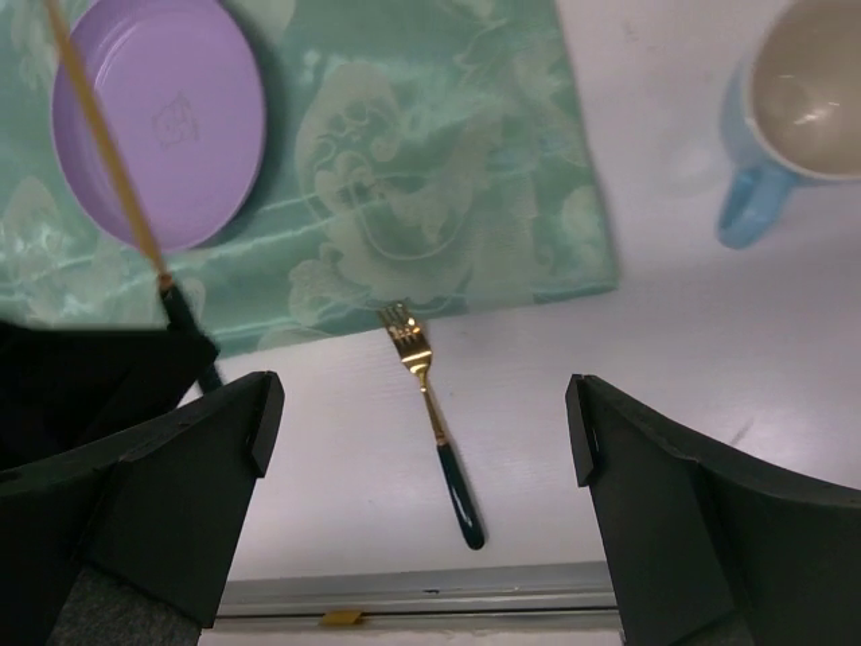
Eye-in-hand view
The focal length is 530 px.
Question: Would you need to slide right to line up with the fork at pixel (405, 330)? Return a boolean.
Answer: False

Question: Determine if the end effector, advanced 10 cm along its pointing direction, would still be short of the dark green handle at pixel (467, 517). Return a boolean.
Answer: False

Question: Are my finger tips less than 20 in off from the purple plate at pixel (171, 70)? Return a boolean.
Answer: True

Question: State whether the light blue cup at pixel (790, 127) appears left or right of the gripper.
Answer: right

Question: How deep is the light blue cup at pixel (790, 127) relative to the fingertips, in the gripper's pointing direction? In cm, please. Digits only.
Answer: 20

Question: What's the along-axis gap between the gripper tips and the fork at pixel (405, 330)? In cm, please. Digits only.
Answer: 16

